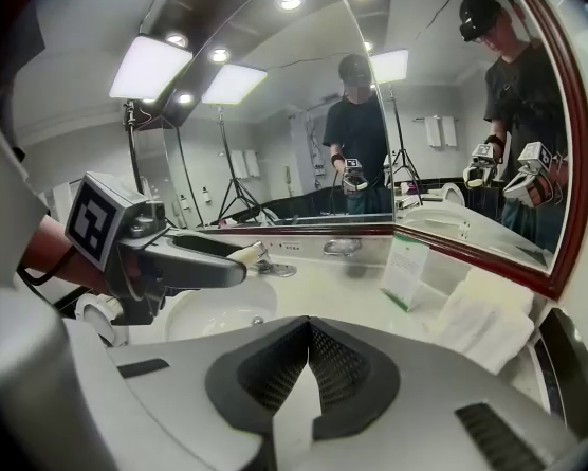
pixel (277, 167) depth (from camera)	217 centimetres
pixel (272, 103) distance from lens	175 centimetres
camera-to-pixel (285, 144) distance	200 centimetres
pixel (354, 115) distance to camera	80 centimetres
range to pixel (233, 316)	56 centimetres
pixel (295, 181) distance from lens	213 centimetres
viewer distance to pixel (269, 229)	65 centimetres
